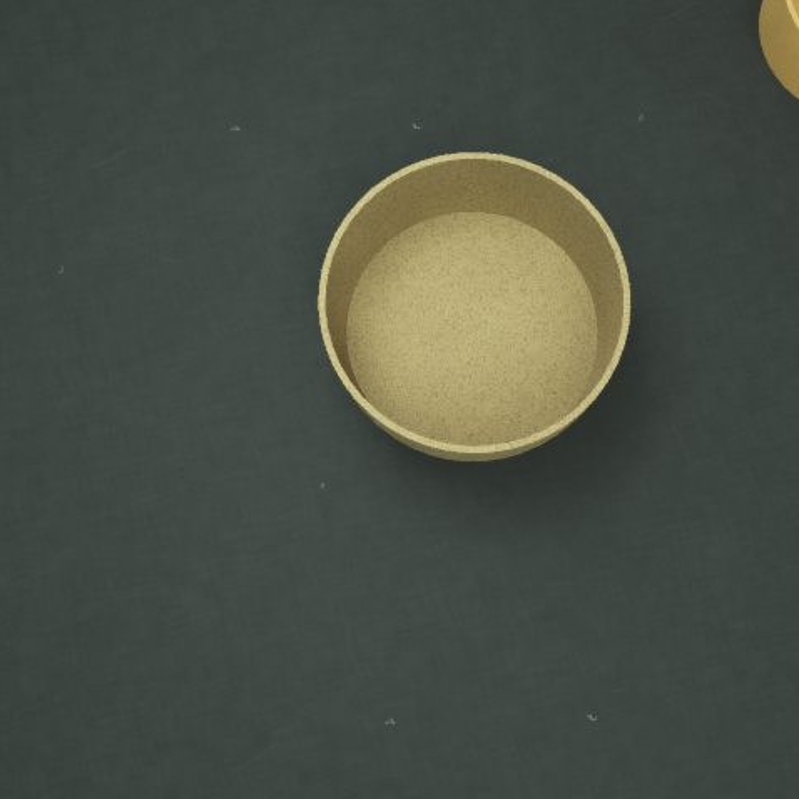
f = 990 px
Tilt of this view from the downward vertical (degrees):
11
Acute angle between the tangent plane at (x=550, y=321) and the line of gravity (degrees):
90
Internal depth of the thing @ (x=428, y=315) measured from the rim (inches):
2.4
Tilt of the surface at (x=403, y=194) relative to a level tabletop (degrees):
88
